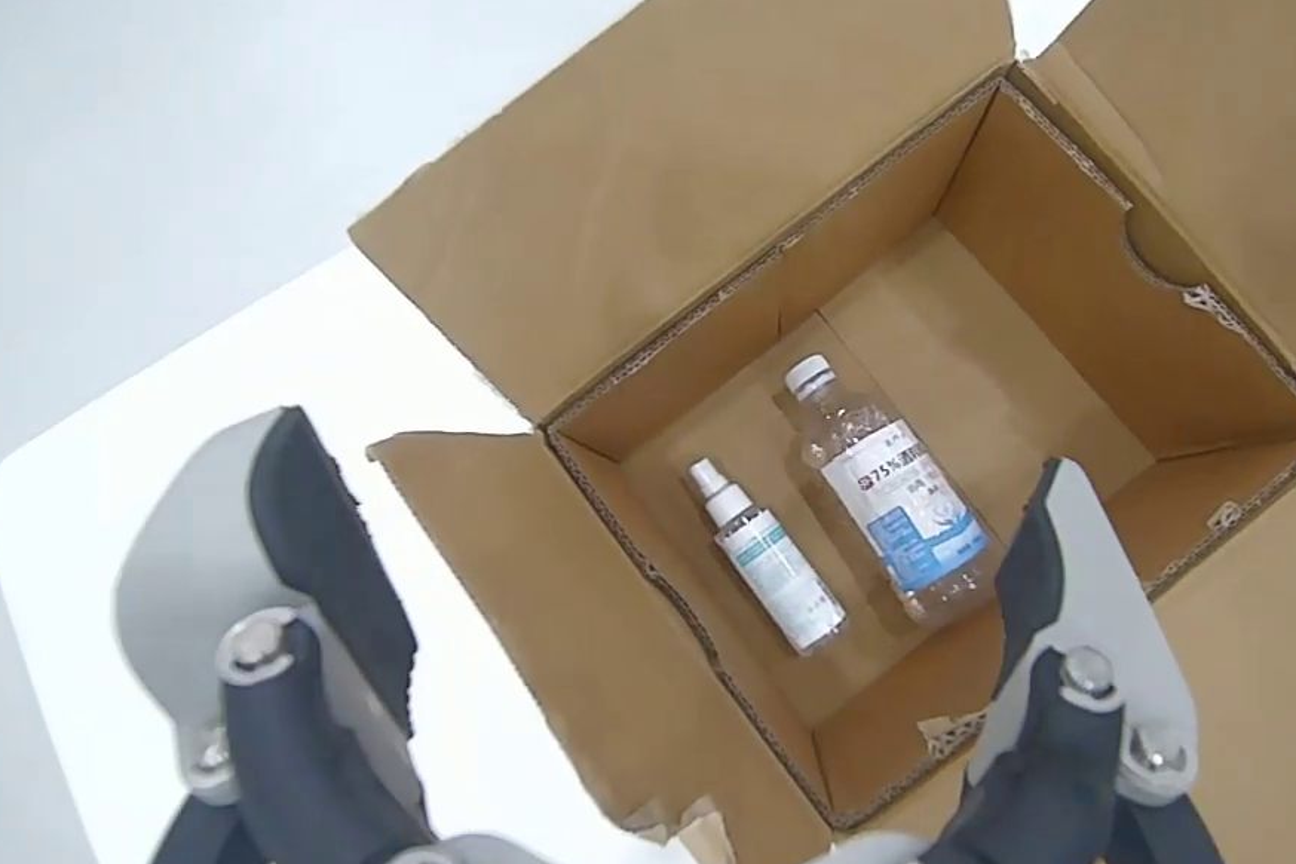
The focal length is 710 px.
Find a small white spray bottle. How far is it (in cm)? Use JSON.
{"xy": [771, 560], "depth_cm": 44.3}
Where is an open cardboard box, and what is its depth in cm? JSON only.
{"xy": [1267, 174], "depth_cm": 30.0}
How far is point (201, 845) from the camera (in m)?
0.078
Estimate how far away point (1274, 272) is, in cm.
31.0
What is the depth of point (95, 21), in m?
1.360
